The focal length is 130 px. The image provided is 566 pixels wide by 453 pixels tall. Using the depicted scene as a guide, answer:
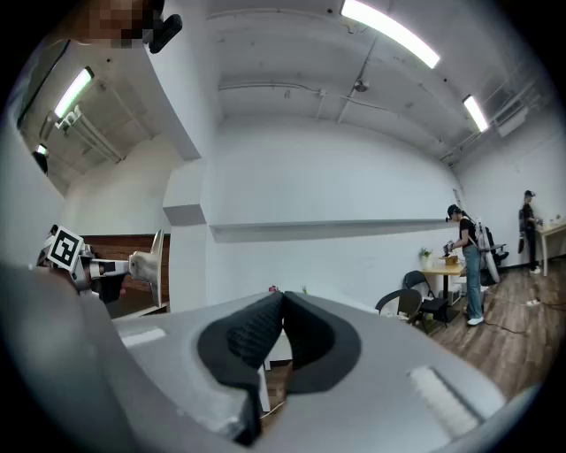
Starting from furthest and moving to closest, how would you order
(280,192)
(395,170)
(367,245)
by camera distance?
(395,170) → (367,245) → (280,192)

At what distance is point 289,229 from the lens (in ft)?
4.508

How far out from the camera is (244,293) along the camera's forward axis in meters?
1.177

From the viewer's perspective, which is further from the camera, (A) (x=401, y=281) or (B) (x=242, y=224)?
(A) (x=401, y=281)

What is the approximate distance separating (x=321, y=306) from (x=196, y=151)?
1.509m

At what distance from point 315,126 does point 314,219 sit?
1.435 metres

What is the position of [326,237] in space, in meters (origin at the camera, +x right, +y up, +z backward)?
(0.453, -0.129, -1.391)

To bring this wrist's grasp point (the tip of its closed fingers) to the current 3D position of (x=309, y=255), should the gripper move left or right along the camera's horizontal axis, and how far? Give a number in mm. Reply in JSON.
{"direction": "right", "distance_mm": 257}

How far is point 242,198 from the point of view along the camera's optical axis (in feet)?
4.076

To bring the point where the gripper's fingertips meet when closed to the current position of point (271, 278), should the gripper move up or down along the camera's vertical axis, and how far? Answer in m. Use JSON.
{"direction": "down", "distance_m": 0.457}

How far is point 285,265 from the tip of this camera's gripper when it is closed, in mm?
1222

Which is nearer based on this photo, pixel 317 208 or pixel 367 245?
pixel 317 208

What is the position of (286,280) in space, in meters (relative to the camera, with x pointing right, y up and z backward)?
(0.016, -0.539, -1.244)

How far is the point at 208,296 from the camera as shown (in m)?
0.986

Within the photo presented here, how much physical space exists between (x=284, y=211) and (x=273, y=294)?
3.795 ft

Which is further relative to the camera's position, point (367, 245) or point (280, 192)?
point (367, 245)

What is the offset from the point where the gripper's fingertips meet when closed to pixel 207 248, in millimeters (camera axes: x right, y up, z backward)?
(-682, -150, -985)

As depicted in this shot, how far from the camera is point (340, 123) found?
68.00 inches

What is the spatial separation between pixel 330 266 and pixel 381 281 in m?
0.723

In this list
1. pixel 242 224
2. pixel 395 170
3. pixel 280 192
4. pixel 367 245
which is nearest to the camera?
pixel 242 224

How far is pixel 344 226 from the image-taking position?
144.2cm

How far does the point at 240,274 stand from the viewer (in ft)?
3.994

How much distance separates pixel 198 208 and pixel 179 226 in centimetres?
32.8

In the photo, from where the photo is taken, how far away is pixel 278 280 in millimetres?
1238

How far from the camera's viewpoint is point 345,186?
4.567ft

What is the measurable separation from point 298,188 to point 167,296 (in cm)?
179.8

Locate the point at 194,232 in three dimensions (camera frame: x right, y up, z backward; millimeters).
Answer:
(-830, -62, -1092)
